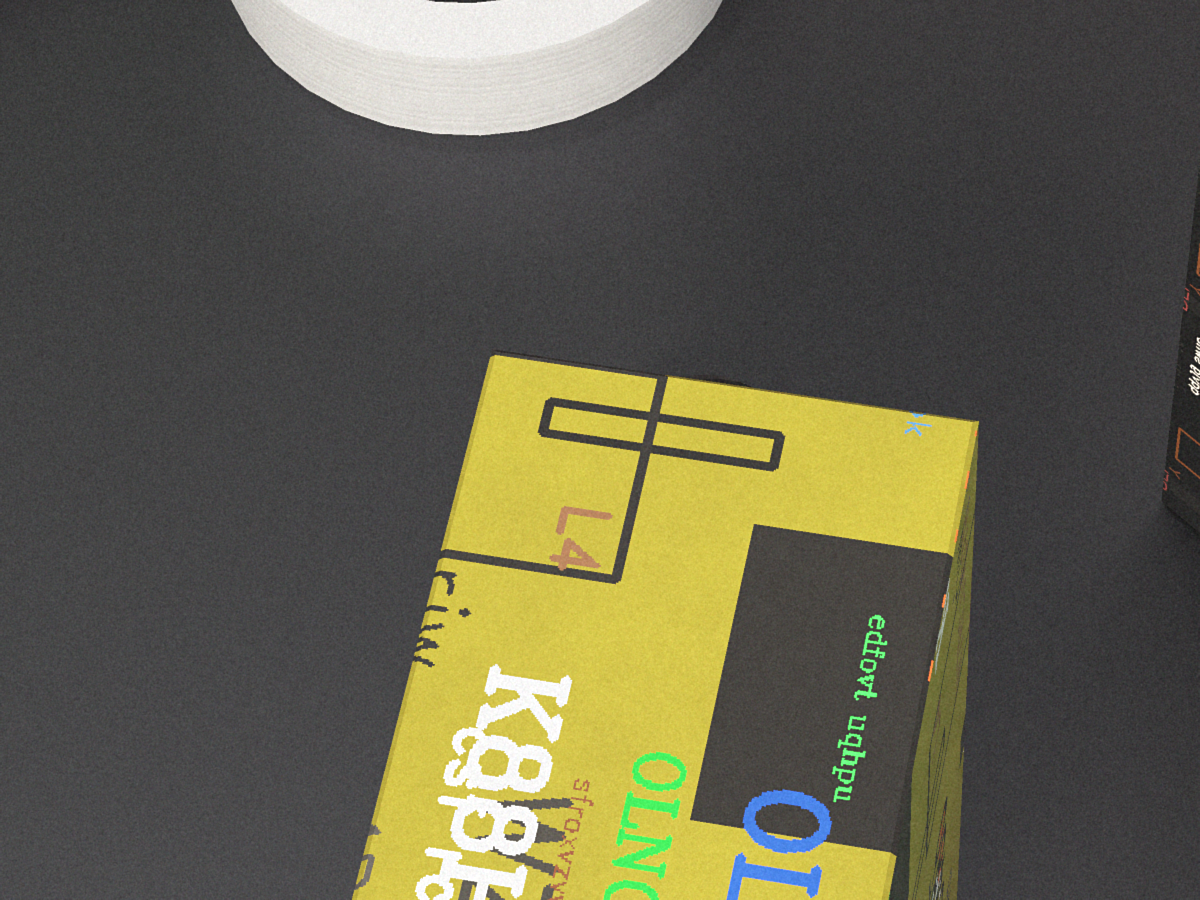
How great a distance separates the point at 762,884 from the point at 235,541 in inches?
9.20

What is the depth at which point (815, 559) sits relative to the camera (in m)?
0.633

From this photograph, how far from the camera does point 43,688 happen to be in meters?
0.807

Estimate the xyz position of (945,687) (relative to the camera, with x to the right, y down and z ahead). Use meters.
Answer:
(0.049, 0.034, 0.658)

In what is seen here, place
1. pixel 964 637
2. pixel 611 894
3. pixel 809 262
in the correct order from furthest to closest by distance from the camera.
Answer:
pixel 809 262
pixel 964 637
pixel 611 894

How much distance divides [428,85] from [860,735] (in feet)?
0.868

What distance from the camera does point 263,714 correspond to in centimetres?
80.3

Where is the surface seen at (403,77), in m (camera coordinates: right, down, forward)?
(-0.036, -0.068, 0.852)

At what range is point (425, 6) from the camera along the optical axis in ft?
2.791

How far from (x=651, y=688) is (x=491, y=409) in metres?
0.050

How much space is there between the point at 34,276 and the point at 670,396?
0.236 meters

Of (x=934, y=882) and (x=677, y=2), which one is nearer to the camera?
(x=934, y=882)

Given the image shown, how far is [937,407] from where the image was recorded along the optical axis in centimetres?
82.9

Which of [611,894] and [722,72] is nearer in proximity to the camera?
[611,894]

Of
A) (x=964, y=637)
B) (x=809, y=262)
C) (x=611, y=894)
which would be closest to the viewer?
(x=611, y=894)

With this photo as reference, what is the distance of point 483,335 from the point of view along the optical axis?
841mm

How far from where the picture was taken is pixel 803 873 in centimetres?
60.8

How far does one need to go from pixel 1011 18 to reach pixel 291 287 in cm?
14.5

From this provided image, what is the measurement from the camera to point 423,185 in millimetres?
859

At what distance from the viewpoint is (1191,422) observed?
78.8 cm

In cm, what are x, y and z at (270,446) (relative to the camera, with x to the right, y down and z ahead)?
(-5.9, -0.1, 83.1)

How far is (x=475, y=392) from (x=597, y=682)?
0.216 m

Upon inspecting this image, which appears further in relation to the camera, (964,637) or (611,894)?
(964,637)
